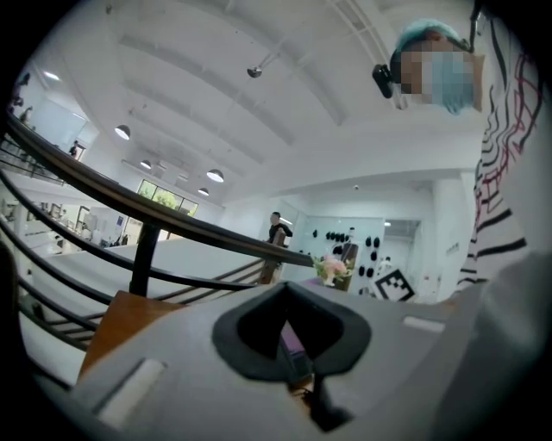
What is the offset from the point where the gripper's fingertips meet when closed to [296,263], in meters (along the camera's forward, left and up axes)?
(0.755, -0.092, -0.240)

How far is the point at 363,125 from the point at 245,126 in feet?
10.546

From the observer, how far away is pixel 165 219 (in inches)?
15.04

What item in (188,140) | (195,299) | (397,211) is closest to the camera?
(195,299)

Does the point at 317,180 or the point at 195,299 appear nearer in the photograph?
the point at 195,299

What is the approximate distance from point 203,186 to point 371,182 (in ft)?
20.860

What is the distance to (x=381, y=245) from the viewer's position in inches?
132.64

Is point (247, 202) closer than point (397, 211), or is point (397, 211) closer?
point (397, 211)

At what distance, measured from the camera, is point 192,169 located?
4.905 m

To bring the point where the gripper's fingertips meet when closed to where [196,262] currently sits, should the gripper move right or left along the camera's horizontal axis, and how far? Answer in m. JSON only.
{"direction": "left", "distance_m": 1.244}

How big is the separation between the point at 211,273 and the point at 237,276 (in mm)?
435

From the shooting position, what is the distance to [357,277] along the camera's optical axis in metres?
3.526

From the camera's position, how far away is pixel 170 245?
1451mm

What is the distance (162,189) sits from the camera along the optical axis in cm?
452.9

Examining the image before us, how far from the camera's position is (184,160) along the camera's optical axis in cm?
448.7

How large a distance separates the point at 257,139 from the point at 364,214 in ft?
13.863

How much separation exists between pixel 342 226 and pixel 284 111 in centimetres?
397.4

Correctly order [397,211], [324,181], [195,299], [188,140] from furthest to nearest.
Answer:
1. [188,140]
2. [397,211]
3. [324,181]
4. [195,299]

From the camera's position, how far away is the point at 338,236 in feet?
13.649

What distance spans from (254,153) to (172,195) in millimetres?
4166

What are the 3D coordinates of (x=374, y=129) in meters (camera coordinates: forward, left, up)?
(1.896, -1.796, 1.762)

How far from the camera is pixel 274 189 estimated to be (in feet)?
11.021

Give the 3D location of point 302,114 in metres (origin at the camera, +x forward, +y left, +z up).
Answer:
(2.759, -0.522, 2.717)

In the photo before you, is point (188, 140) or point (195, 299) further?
point (188, 140)

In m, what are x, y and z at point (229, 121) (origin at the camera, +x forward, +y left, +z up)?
(3.253, 1.576, 3.006)

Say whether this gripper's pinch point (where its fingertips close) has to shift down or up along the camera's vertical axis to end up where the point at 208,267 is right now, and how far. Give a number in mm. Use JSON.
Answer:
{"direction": "down", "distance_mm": 654}

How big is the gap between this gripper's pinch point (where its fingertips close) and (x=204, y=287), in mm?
637
